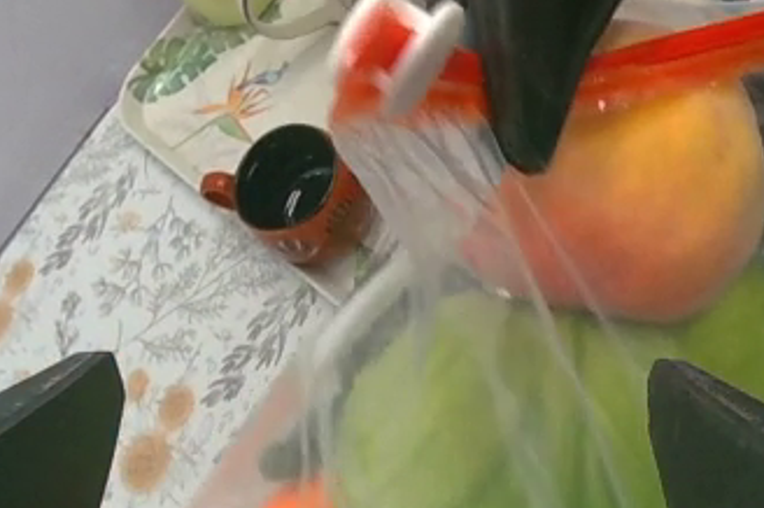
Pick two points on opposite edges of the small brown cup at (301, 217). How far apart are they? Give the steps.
Actual span ~ 8.6 cm
Endpoints: (251, 146), (330, 259)
Span in pixels = sqrt((330 - 251)**2 + (259 - 146)**2) = 138 px
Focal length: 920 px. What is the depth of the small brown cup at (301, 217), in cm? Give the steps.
Distance from the camera = focal length * actual span / span in pixels = 920 * 8.6 / 138 = 57.3 cm
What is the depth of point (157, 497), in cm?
57.7
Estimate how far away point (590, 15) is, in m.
0.175
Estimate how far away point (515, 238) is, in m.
0.187
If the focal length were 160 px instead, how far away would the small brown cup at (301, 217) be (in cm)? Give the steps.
Distance from the camera = focal length * actual span / span in pixels = 160 * 8.6 / 138 = 10.0 cm
